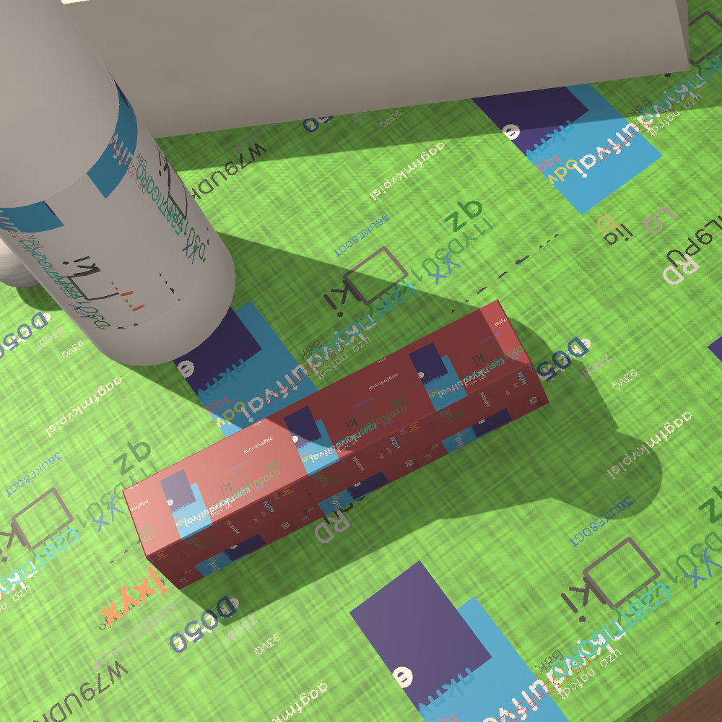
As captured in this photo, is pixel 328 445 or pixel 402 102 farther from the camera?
pixel 402 102

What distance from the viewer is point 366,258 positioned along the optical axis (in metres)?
0.918

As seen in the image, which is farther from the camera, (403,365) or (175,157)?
(175,157)

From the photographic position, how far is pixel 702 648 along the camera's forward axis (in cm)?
77.1

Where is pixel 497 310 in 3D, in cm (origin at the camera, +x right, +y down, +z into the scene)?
(6.4, -2.3, 83.0)

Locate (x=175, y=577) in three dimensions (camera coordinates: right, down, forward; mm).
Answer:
(-89, 103, 846)

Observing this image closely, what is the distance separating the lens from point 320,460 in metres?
0.819

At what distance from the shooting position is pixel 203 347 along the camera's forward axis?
921mm

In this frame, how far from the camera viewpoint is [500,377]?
813mm

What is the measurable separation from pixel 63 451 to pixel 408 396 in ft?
0.659

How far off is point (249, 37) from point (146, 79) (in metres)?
0.070

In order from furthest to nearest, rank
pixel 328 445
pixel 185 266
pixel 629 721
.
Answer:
pixel 185 266, pixel 328 445, pixel 629 721

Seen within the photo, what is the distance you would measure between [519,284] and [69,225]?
0.226 meters

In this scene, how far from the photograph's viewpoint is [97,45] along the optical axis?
0.925m

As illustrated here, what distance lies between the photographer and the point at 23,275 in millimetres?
944

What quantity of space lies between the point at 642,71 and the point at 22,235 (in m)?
0.331

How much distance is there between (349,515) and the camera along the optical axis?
0.851 metres
